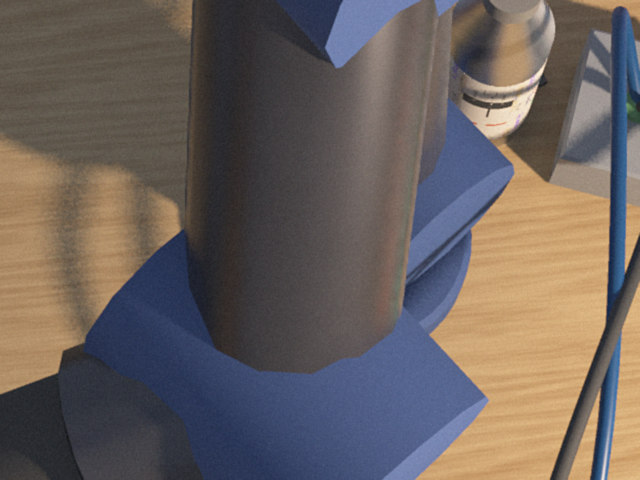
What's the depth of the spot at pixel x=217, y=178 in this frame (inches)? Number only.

21.0

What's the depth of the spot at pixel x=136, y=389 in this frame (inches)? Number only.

22.9

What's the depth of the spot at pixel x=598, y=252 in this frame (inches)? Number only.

39.2

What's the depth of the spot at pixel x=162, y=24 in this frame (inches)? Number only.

40.6

